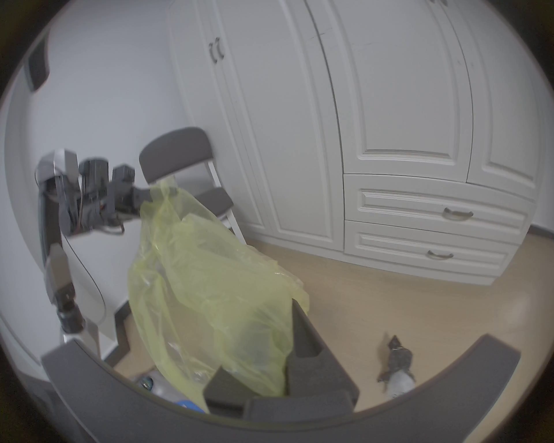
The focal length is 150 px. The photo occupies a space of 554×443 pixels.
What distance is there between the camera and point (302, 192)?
0.591 meters

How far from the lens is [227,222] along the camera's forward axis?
1.782ft

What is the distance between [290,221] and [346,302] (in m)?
0.440

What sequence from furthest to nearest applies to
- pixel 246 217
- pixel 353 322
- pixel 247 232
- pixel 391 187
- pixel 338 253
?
pixel 247 232 > pixel 246 217 > pixel 338 253 > pixel 353 322 > pixel 391 187

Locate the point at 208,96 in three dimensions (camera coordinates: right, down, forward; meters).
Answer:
(-0.321, -0.589, 0.533)

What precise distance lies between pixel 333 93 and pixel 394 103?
0.562ft

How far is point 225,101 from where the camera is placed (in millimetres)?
514

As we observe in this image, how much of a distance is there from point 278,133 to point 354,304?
28.19 inches

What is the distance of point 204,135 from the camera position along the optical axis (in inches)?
26.09

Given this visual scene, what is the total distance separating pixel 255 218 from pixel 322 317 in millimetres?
618

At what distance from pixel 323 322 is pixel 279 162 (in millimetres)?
642

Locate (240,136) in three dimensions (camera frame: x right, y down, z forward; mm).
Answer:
(-156, -372, 585)

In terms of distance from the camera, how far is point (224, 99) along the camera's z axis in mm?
506

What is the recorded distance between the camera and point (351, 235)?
57.3 cm

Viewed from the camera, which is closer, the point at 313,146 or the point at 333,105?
the point at 333,105

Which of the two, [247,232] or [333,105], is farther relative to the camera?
[247,232]

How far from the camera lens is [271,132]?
0.506 m

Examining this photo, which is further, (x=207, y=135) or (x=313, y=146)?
(x=207, y=135)

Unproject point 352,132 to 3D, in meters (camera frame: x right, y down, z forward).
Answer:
(0.220, -0.260, 0.367)

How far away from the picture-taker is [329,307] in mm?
529

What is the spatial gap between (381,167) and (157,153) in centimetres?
95.5

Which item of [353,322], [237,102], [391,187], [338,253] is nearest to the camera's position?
[391,187]

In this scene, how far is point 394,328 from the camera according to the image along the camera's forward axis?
370mm
